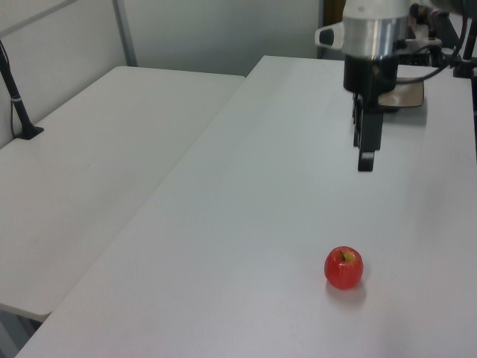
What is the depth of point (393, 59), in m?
0.648
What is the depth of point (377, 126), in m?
0.630
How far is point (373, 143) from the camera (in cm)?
64.9
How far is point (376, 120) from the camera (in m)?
0.627
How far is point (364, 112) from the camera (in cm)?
62.9
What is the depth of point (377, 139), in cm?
63.6
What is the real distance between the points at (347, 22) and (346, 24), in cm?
0.3
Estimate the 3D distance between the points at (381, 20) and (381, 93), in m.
0.100
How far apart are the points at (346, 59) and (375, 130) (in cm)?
11.5
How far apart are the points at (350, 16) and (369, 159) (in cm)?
20.3
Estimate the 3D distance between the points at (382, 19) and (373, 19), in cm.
1.8
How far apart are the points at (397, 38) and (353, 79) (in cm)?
7.8
